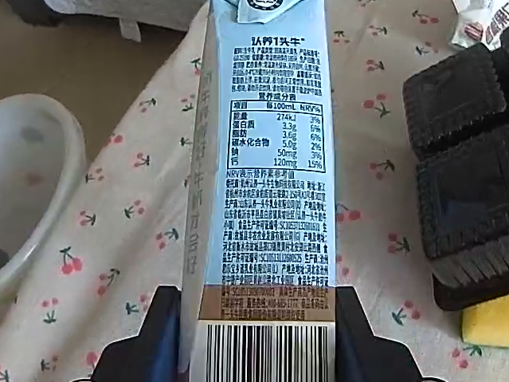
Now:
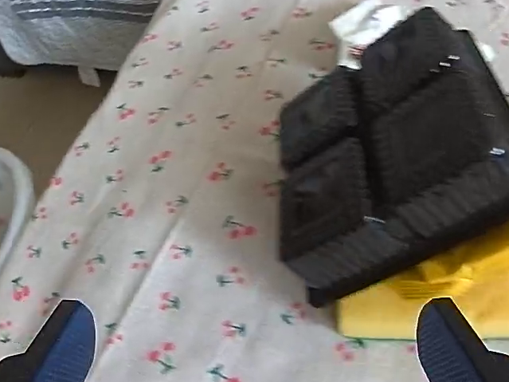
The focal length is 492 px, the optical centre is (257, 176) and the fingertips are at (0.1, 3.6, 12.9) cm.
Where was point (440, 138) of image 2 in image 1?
out of view
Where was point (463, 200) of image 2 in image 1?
out of view
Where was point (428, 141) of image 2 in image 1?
out of view
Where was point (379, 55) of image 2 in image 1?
out of view
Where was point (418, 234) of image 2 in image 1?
out of view
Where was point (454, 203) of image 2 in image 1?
out of view
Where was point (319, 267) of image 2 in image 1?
[466, 265]
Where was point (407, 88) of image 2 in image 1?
out of view
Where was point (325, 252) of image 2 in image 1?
[482, 250]
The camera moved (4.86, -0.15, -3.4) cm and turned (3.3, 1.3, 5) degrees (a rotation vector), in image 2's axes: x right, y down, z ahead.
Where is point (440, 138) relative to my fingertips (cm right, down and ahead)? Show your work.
Same point in image 1: out of view, so can't triangulate
Depth ≈ 16.6 cm
Right of the camera ≈ 6.5 cm
Down from the camera ≈ -1.3 cm
From the fingertips = (right, down, depth) - fingertips = (6.5, -1.3, 16.6) - (0.1, 3.6, 12.9) = (6.4, -4.9, 3.7) cm
Between the fingers? no
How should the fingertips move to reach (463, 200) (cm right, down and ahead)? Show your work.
Same point in image 1: out of view, so can't triangulate
Depth ≈ 16.5 cm
Right of the camera ≈ 7.4 cm
Down from the camera ≈ 0.9 cm
From the fingertips = (right, down, depth) - fingertips = (7.4, 0.9, 16.5) - (0.1, 3.6, 12.9) = (7.3, -2.7, 3.6) cm
Between the fingers? no
